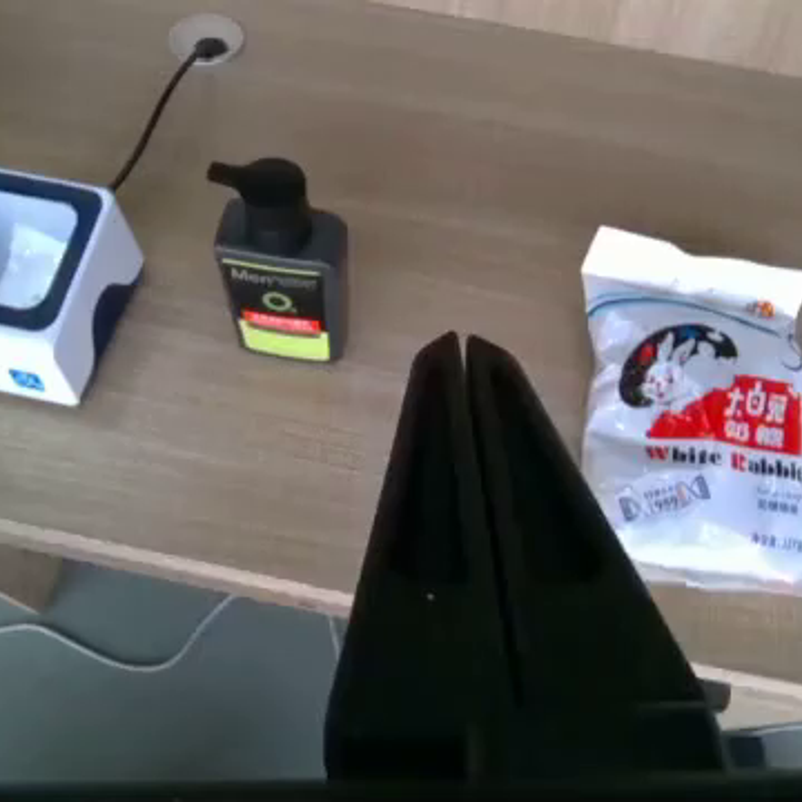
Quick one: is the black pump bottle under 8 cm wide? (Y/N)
Y

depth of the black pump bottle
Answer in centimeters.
37.4 cm

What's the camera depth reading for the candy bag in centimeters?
41.4 cm

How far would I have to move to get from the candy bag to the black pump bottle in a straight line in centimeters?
24.5 cm

